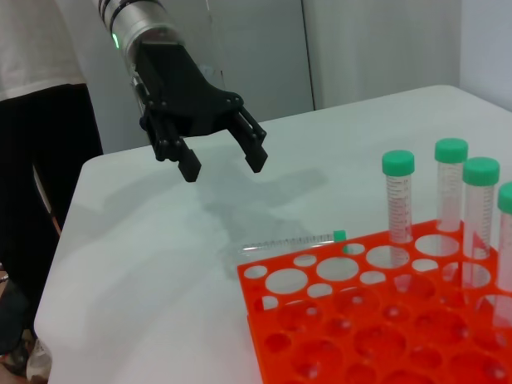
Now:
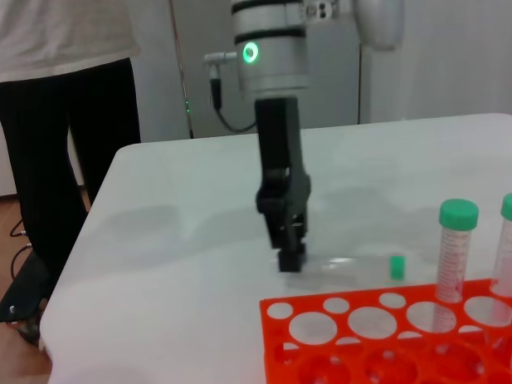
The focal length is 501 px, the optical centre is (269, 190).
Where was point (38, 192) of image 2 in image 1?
[8, 220]
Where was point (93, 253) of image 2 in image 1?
[75, 256]
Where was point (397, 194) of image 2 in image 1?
[354, 168]
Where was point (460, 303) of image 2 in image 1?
[412, 242]
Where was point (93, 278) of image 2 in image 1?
[79, 277]
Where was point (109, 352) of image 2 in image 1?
[103, 337]
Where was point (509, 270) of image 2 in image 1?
[450, 208]
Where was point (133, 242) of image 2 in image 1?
[112, 241]
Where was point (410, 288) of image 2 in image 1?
[367, 236]
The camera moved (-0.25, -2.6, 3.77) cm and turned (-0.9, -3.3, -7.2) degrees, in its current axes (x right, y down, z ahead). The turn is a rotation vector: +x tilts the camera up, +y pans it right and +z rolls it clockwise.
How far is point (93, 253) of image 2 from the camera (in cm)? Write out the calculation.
In image 1: (75, 256)
Lens distortion: small
Corrected for the turn = (75, 256) rotated by (0.9, 3.3, 7.2) degrees = (102, 224)
Disparity in y = 224 − 253 = -29 px
Pixels from centre = 224 − 190 = 34 px
Depth = (focal length × move down − pixels from centre × move ahead) / disparity = (501 × (-2.6) − 34 × 3.77) / (-29) = (-1302.6 − 128.18) / (-29) = -1430.78 / (-29) = 49.3 cm
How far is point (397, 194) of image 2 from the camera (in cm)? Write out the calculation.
In image 1: (354, 168)
Lens distortion: small
Corrected for the turn = (354, 168) rotated by (0.9, 3.3, 7.2) degrees = (387, 173)
Disparity in y = 173 − 194 = -21 px
Pixels from centre = 173 − 190 = -17 px
Depth = (focal length × move down − pixels from centre × move ahead) / disparity = (501 × (-2.6) − (-17) × 3.77) / (-21) = (-1302.6 − (-64.09)) / (-21) = -1238.51 / (-21) = 59.0 cm
